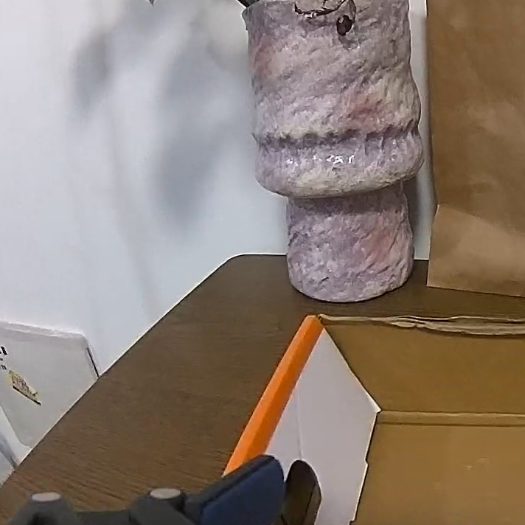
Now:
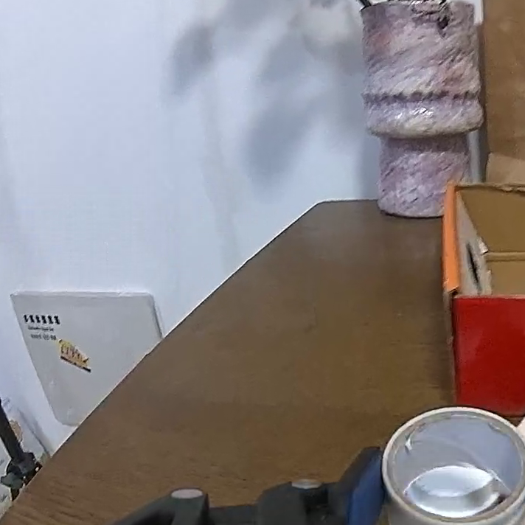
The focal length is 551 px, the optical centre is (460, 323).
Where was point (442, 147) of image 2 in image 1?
[357, 208]
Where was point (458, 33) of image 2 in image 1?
[373, 38]
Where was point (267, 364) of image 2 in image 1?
out of view
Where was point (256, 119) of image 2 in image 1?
[161, 147]
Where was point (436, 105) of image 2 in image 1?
[340, 151]
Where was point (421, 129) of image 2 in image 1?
[320, 187]
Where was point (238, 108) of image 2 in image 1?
[141, 134]
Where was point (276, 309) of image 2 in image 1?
[89, 494]
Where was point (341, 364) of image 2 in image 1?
out of view
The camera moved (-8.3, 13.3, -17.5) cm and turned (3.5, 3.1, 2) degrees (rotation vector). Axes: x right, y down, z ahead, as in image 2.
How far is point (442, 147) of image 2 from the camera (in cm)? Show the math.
In image 1: (357, 208)
Lens distortion: too large to triangulate
Depth ≈ 58.3 cm
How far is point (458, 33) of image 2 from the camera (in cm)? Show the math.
In image 1: (373, 38)
Lens distortion: too large to triangulate
Depth ≈ 52.3 cm
